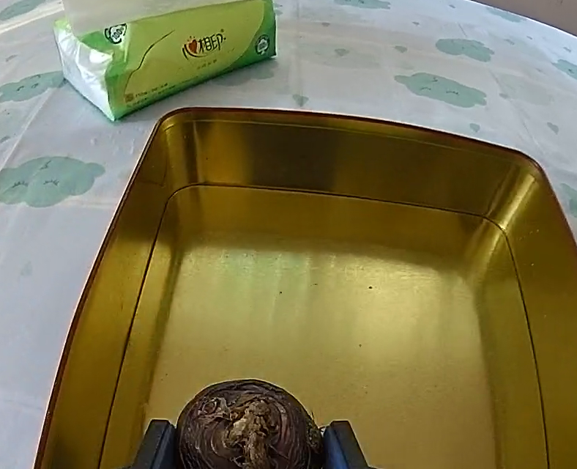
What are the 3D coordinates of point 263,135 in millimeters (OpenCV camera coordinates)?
(-10, -45, 199)

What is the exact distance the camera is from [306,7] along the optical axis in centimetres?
40.5

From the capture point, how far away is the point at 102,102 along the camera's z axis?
0.26 m

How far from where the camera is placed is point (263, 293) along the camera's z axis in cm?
18.8

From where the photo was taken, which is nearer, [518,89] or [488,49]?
[518,89]

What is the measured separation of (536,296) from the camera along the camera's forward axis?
18.2cm

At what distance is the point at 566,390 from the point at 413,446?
2.64 inches

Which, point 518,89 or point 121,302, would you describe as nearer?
point 121,302

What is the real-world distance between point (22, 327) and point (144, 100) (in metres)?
0.16

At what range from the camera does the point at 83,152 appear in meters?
0.25

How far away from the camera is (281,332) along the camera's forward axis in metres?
0.18

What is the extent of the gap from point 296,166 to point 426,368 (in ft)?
0.35

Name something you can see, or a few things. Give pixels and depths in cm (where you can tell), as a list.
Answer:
- rectangular tin (510,289): 20.0 cm
- dark brown water chestnut (247,462)
- green tissue pack (166,37): 25.3 cm

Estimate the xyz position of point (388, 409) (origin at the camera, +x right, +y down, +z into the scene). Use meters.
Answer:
(0.039, 0.065, 0.159)

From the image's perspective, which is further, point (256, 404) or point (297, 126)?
point (297, 126)

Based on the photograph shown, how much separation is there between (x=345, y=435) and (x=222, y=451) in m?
0.03

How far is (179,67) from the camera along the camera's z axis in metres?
0.27

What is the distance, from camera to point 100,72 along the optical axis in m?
0.24
